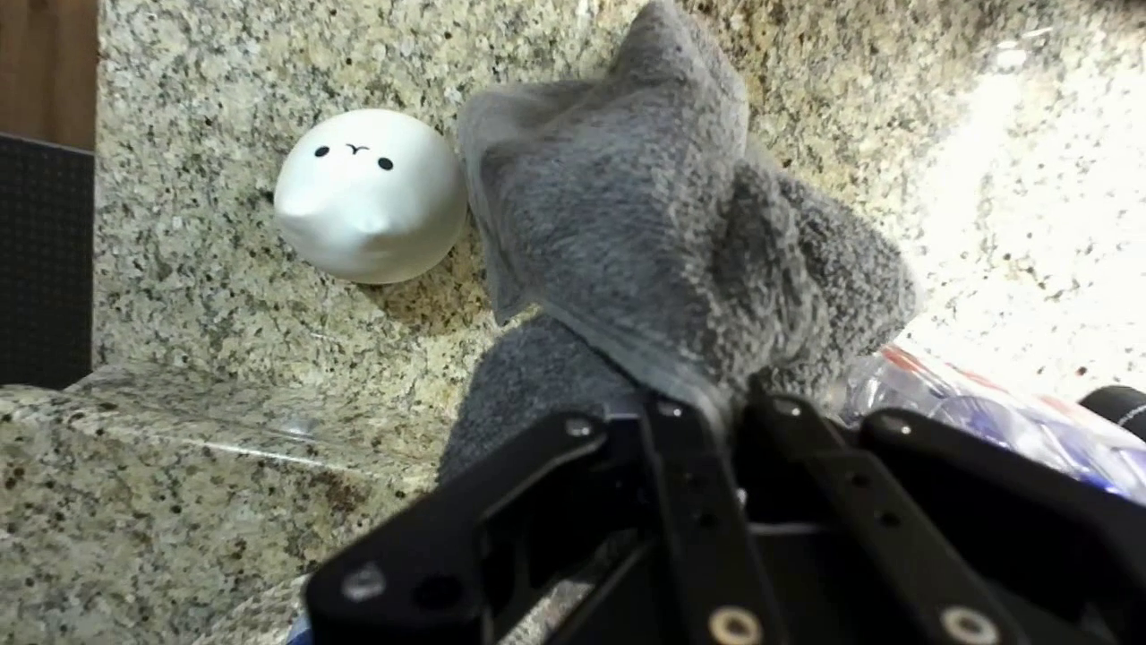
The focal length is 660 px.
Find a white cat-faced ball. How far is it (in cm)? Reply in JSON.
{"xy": [372, 196], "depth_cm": 37.2}
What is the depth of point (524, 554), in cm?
11.4
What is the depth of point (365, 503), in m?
0.460
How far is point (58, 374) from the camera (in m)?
1.413
